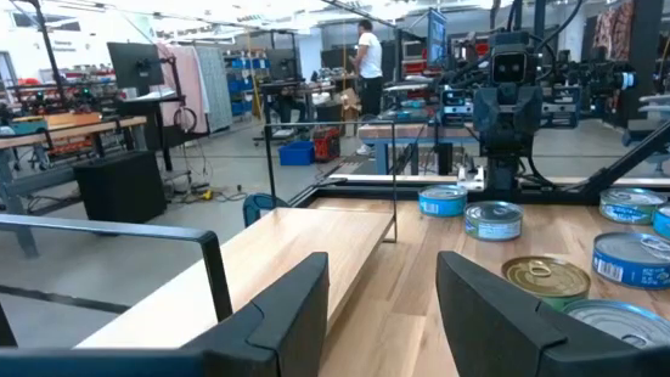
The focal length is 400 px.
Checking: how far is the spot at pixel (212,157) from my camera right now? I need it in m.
5.248
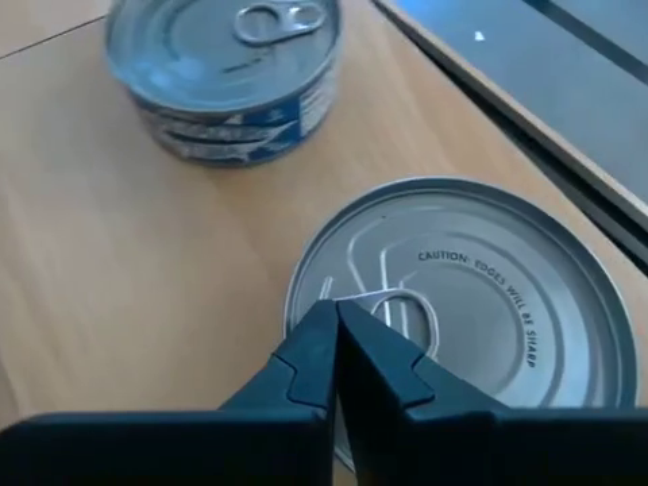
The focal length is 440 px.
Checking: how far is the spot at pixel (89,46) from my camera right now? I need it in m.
0.189
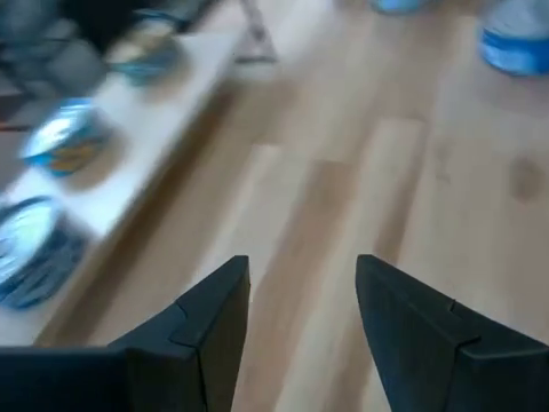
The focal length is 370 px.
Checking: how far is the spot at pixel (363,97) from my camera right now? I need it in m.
0.343
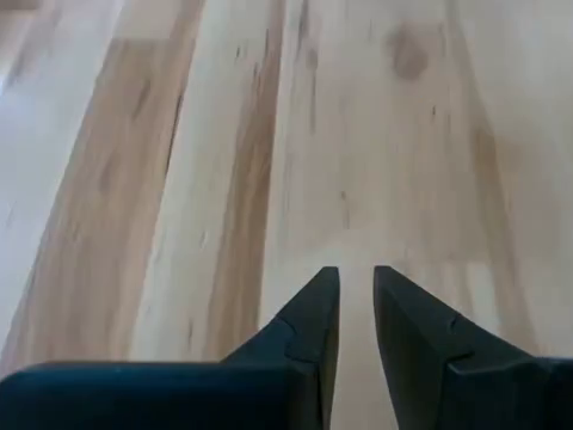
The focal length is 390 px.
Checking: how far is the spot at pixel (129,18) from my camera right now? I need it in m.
0.213
